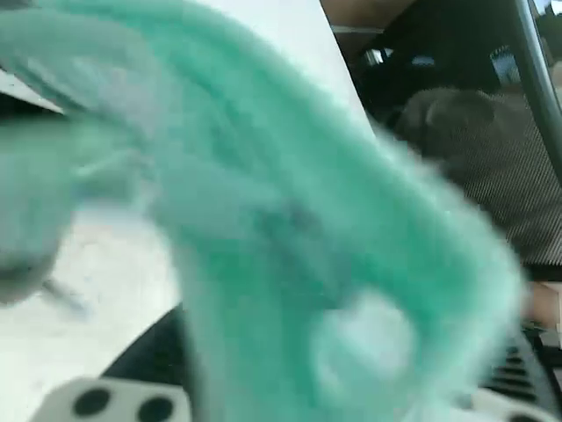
[request] How far does the camera sit from the point at (143, 239)?
1: 21 inches
2: 42 inches
3: 11 inches
4: 84 inches
[reply] 3: 11 inches
[request] Report the depth value at the point at (96, 336).
1: 20 inches
2: 10 inches
[reply] 2: 10 inches
[request] From where the camera sits, does the point at (10, 379) lie nearer than the point at (113, 230)?
1: Yes
2: No
[reply] 1: Yes
